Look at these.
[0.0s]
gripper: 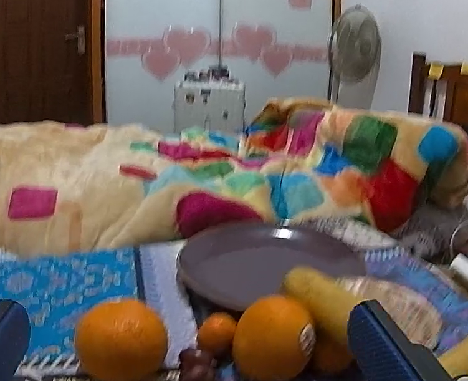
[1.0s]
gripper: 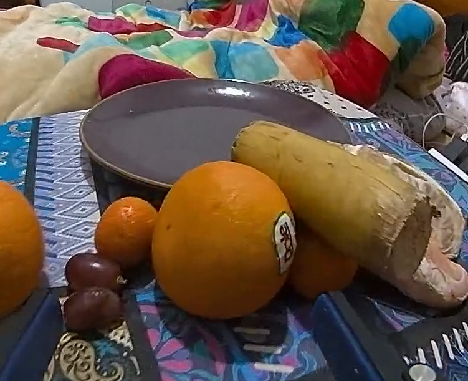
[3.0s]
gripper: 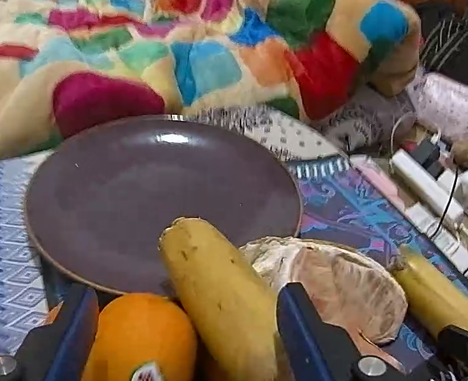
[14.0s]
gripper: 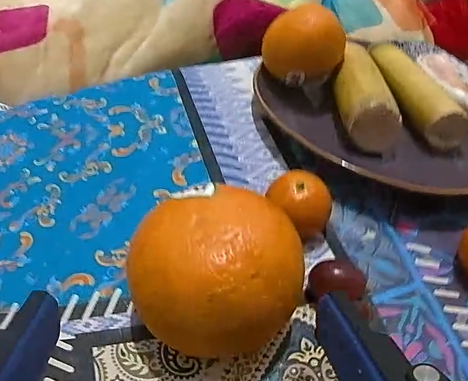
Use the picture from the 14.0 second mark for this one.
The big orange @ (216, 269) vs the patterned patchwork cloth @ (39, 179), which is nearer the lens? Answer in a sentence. When the big orange @ (216, 269) and the patterned patchwork cloth @ (39, 179) are compared by distance to the camera, the closer is the big orange.
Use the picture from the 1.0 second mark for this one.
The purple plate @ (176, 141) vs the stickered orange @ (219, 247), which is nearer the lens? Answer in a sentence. In the comparison between the purple plate @ (176, 141) and the stickered orange @ (219, 247), the closer to the camera is the stickered orange.
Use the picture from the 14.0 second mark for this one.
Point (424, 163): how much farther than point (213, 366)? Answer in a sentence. Subtracting the depth of point (213, 366) from that of point (424, 163) gives 8.4 cm.
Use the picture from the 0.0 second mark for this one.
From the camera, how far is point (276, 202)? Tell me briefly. Point (276, 202) is at a depth of 74.7 cm.
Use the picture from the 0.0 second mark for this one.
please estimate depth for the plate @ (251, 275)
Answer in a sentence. The distance between the lens and the plate @ (251, 275) is 38.0 cm.
